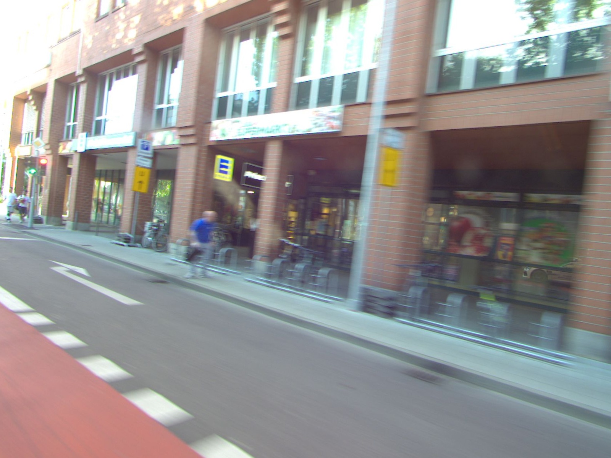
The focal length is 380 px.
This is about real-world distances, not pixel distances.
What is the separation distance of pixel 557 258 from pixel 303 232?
8424 mm

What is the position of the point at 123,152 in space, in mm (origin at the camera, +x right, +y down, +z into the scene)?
(-7721, -3126, 16360)

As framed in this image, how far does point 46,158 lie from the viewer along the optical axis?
75.0ft

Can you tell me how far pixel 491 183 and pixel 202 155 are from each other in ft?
29.3

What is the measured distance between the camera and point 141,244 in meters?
15.1

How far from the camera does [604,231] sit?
19.0 ft

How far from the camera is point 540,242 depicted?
9.69m

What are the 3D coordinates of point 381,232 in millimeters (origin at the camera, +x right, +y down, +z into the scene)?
(1608, 79, 7953)

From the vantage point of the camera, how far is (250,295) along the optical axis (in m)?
7.99

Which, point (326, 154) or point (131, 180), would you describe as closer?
point (326, 154)

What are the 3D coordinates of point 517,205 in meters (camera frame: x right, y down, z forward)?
(5.74, -0.60, 10.07)

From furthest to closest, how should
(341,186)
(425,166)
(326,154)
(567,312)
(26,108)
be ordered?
(26,108) → (341,186) → (326,154) → (567,312) → (425,166)

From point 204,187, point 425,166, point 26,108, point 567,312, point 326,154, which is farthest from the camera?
point 26,108

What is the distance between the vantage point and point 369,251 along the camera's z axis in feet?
26.6

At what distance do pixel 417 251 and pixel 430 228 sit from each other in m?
6.96

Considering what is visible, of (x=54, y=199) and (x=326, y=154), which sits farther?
(x=54, y=199)

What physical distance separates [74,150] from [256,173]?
10.2 m

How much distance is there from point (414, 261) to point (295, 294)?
8.85 ft

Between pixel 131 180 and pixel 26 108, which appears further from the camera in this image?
pixel 26 108

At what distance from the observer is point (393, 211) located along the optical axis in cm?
780

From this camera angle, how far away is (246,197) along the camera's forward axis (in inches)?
778

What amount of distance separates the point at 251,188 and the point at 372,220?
725 centimetres

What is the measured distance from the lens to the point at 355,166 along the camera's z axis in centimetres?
1262
